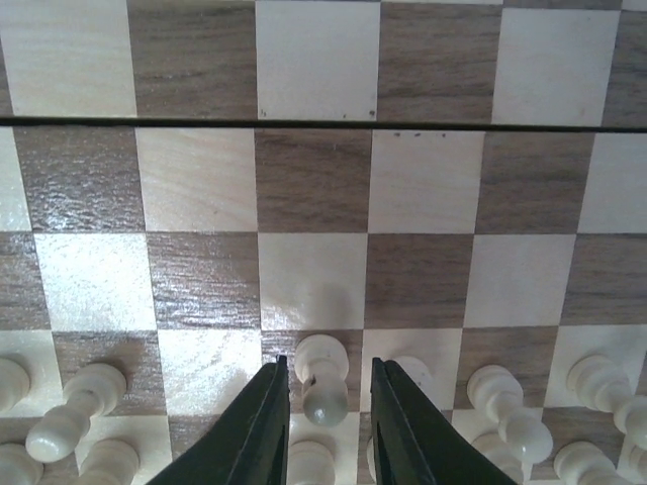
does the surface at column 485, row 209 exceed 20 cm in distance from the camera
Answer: Nope.
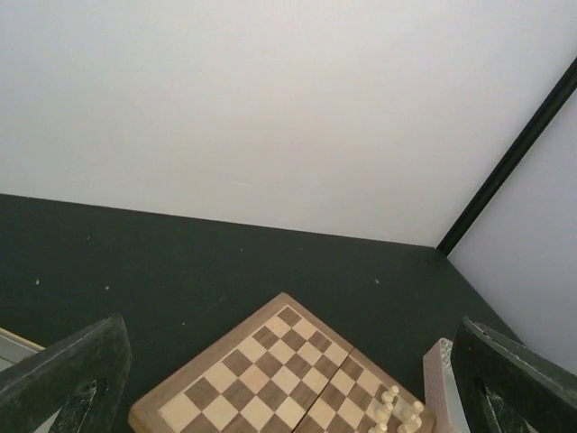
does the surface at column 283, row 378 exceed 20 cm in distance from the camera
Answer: Yep.
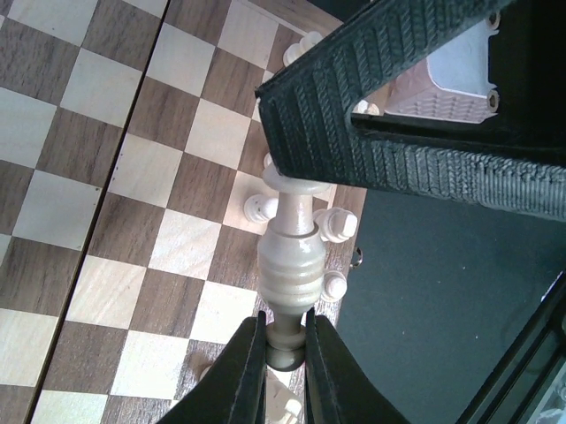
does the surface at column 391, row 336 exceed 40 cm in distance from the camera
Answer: Nope.
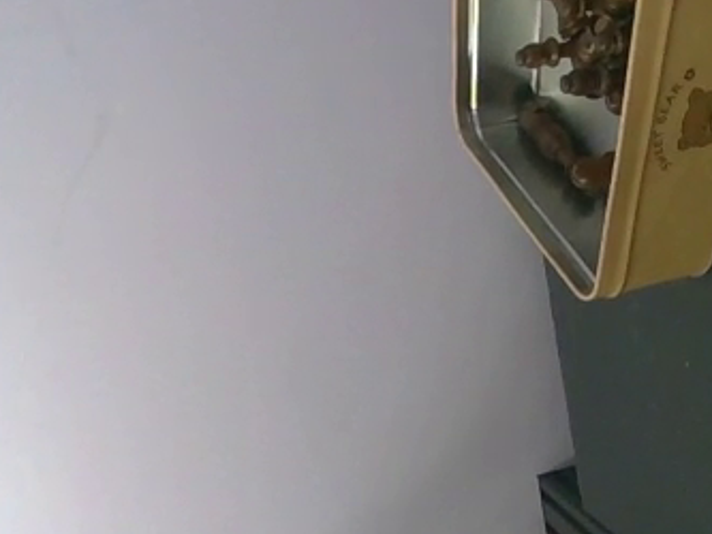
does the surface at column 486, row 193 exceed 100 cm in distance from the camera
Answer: Nope.
